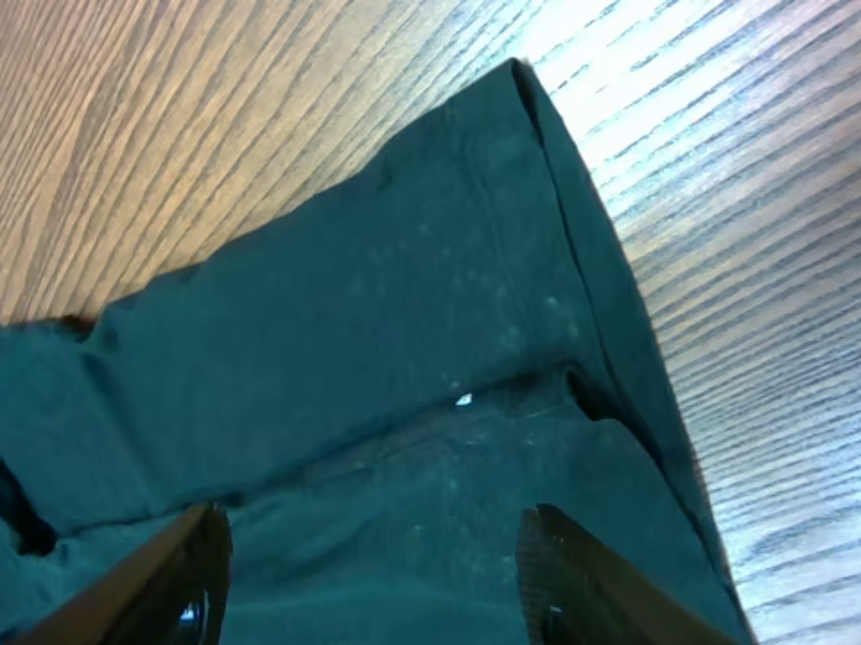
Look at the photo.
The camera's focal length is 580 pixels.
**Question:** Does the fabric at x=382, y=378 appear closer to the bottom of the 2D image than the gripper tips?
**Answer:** no

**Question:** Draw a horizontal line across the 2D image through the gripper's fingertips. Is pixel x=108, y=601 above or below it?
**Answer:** below

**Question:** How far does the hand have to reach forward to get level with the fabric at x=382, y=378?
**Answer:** around 12.7 centimetres

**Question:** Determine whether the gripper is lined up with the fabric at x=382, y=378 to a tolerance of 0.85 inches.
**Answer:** no

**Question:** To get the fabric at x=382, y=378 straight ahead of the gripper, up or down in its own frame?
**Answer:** down

